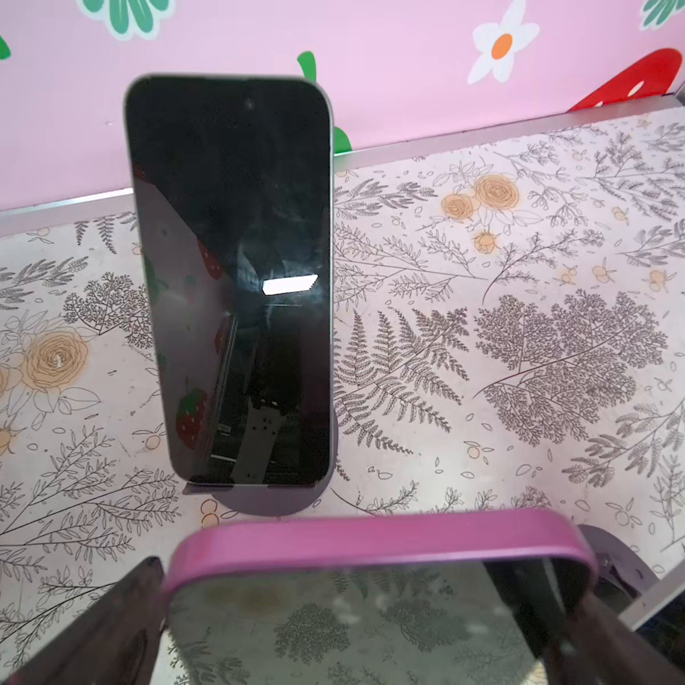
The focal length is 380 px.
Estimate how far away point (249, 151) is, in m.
0.133
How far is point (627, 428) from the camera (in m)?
0.257
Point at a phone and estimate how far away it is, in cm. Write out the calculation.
Pixel: (230, 141)
Opposite edges: (149, 290), (331, 287)
Apparent span = sqrt((331 - 149)^2 + (290 - 287)^2) = 182 px
True span ≈ 6.9 cm
Distance from the camera = focal length * true span / apparent span = 380 * 6.9 / 182 = 14.4 cm
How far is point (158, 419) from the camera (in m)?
0.241
